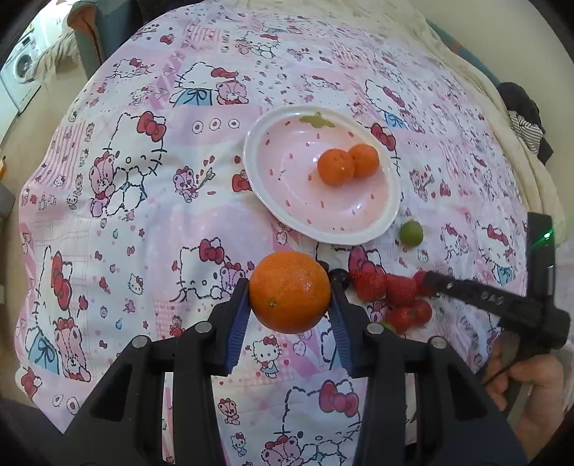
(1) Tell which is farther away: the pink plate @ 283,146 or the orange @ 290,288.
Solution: Farther: the pink plate
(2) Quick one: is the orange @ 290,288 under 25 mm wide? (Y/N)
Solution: N
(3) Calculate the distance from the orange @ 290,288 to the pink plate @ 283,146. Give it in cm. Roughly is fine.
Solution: Around 21 cm.
